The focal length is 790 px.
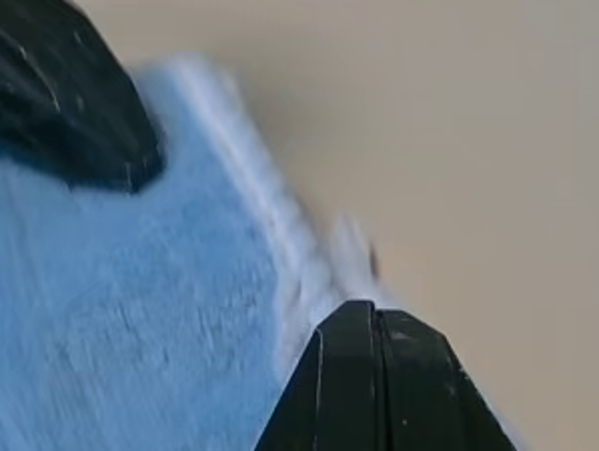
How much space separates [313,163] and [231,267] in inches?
2.94

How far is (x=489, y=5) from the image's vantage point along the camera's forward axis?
27.7cm

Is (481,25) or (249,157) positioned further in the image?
(481,25)

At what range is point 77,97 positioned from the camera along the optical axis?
15.8 cm

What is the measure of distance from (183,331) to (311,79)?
0.125 meters

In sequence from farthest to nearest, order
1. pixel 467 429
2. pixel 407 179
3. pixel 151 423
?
1. pixel 407 179
2. pixel 151 423
3. pixel 467 429

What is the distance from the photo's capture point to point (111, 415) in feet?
0.436

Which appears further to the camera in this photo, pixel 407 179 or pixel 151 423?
pixel 407 179

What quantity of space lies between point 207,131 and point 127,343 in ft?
0.150

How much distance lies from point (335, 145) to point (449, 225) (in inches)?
1.68

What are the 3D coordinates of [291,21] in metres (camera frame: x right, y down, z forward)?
(-0.003, -0.069, 0.273)

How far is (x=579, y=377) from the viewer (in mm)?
160

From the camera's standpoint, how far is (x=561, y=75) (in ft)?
0.796

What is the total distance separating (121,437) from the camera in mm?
130

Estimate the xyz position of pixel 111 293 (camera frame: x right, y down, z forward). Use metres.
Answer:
(-0.035, 0.013, 0.146)

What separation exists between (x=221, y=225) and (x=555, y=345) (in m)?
0.075

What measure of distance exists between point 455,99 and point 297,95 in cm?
4.6

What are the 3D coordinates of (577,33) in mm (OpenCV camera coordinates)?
(90, -62, 261)

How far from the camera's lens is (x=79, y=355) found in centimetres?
14.0

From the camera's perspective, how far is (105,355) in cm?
13.9

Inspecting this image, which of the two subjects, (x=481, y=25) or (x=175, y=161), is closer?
(x=175, y=161)

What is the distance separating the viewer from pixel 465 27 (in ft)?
0.871

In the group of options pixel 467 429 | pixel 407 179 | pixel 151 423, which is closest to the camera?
pixel 467 429
